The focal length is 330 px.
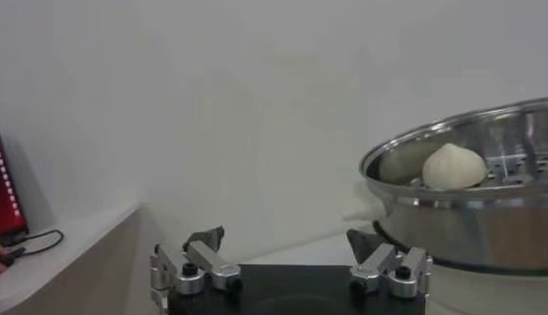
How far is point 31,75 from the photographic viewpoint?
2.206ft

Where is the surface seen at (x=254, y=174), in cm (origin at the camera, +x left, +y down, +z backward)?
(4.2, 3.7, -69.6)

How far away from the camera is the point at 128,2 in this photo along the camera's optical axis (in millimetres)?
639

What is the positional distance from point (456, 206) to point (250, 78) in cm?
49.0

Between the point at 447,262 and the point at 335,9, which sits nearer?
the point at 447,262

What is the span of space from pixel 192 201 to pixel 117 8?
1.377ft

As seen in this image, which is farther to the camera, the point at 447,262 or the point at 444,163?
the point at 444,163

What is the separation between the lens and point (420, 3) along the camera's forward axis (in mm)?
618

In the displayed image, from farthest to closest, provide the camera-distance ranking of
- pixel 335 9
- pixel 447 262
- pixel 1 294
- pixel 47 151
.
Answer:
1. pixel 47 151
2. pixel 335 9
3. pixel 1 294
4. pixel 447 262

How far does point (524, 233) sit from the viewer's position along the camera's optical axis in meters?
0.234

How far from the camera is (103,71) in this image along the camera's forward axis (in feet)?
2.184

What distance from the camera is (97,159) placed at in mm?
700

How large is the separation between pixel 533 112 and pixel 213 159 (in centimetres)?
54.6

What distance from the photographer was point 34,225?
72.7cm

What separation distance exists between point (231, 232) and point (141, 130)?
11.59 inches

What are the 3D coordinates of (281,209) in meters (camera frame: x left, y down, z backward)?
(-0.017, 0.113, -0.709)

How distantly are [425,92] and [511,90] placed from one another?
170 millimetres

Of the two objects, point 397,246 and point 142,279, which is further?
point 142,279

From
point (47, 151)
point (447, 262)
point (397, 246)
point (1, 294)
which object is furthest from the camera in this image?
point (47, 151)

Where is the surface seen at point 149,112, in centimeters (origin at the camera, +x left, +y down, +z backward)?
(26.2, -9.3, -67.8)

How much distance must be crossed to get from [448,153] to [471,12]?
1.184 ft

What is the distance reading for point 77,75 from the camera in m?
0.669

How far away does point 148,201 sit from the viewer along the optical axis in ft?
2.343
